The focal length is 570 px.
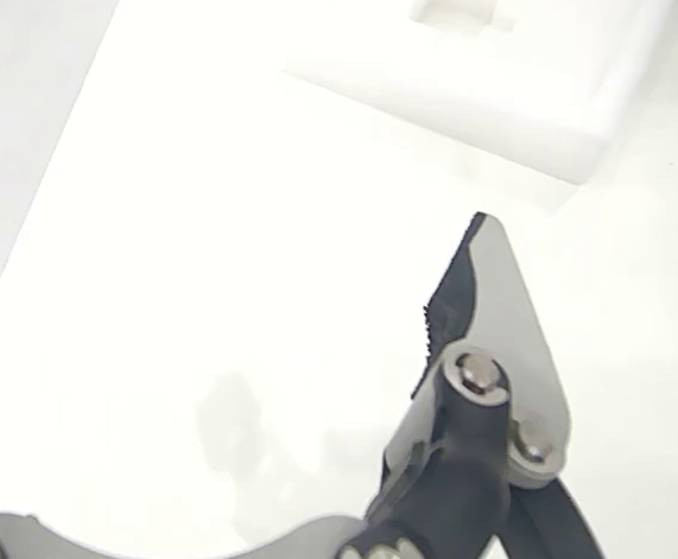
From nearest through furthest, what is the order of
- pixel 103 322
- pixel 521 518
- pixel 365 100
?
1. pixel 521 518
2. pixel 103 322
3. pixel 365 100

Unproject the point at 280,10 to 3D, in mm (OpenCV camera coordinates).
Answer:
(-38, -199, 407)

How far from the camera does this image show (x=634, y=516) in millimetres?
305

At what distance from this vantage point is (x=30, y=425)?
313mm

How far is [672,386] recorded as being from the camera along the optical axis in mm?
323

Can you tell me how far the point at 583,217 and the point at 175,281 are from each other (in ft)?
0.76

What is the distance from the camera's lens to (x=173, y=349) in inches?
12.91

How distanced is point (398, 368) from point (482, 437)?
239 millimetres

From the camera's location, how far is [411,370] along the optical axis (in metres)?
0.33

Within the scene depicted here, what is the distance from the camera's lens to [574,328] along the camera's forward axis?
33.3cm

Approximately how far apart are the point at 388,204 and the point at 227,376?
0.453ft

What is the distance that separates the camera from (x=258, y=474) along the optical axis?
1.011ft

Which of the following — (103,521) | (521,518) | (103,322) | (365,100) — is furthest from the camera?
(365,100)

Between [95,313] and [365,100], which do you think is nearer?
[95,313]

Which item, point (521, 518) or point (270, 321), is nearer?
point (521, 518)

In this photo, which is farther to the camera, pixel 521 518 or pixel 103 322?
pixel 103 322

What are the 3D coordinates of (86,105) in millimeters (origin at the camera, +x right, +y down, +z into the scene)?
(-183, -128, 384)

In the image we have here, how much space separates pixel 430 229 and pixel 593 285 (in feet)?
0.28

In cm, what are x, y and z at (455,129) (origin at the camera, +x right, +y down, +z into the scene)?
(7.1, -9.2, 37.0)

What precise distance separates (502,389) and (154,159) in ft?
1.06

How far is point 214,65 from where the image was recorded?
39.2 centimetres

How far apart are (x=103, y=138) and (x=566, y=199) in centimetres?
29.3

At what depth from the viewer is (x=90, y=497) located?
0.30 metres
